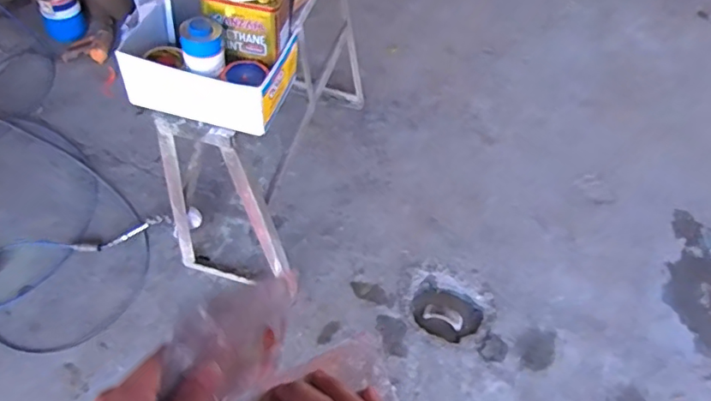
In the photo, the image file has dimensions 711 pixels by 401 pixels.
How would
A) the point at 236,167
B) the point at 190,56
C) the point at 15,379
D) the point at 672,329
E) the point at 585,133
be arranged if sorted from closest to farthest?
the point at 190,56 < the point at 236,167 < the point at 15,379 < the point at 672,329 < the point at 585,133

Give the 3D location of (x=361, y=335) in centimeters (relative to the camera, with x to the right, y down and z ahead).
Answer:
(1.7, 42.2, 169.3)

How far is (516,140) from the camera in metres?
2.247

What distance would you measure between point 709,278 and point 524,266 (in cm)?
65.4

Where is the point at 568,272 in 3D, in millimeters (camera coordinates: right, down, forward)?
(738, 248, 1903)

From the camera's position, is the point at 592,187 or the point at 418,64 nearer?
the point at 592,187

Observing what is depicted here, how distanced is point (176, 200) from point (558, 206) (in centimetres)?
140.5

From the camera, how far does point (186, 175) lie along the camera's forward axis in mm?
1556

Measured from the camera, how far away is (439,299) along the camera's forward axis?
71.35 inches

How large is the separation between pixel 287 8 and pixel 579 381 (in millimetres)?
1361

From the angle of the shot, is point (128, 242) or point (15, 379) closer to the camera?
point (15, 379)

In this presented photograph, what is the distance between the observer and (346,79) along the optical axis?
2.440 metres

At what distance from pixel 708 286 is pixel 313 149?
1.497 metres

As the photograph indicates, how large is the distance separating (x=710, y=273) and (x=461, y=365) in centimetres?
100.4

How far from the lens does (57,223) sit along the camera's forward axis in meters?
1.911

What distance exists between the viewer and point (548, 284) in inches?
73.24

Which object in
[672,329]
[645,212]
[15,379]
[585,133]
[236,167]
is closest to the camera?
[236,167]

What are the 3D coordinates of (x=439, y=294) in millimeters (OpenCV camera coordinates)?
(280, 315, 1828)

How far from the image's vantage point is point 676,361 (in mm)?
1731

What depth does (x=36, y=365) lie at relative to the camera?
1.618m

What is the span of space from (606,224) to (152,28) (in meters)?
1.728

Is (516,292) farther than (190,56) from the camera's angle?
Yes

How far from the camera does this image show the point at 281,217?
6.298ft
